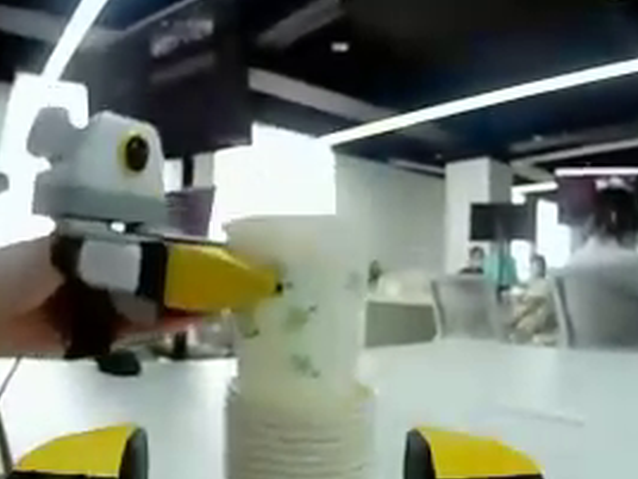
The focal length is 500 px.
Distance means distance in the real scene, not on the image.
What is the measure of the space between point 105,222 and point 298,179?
19.314 feet

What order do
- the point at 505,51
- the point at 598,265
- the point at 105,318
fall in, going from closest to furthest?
1. the point at 105,318
2. the point at 598,265
3. the point at 505,51

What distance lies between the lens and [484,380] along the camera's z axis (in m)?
0.841

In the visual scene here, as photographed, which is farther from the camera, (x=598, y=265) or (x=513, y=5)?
(x=513, y=5)

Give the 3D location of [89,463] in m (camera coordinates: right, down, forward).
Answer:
(-0.046, 0.047, 0.088)

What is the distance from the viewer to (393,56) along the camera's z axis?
4160mm

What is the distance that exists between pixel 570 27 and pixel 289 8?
7.234 feet

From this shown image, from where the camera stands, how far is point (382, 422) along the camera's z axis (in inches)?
23.36

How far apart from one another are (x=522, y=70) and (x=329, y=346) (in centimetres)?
463.5

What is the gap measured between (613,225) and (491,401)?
1148 mm

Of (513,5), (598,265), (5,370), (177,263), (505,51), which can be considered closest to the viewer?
(177,263)

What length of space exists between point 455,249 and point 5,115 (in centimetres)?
564.3

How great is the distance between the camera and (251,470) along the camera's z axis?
19.9 cm

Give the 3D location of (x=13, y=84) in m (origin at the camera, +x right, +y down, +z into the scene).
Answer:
(-3.224, -1.624, 4.455)

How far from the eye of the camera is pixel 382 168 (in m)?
6.549

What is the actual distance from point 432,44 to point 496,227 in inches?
65.08

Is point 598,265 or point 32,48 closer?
point 598,265

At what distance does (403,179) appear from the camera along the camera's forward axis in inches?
261.94

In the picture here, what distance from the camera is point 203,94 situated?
1036 millimetres

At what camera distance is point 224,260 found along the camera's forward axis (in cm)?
19.0

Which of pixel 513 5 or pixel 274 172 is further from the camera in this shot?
pixel 274 172

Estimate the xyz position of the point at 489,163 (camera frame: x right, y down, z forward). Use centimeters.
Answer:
(222.5, -95.8, 624.9)

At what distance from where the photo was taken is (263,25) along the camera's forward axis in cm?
379.2
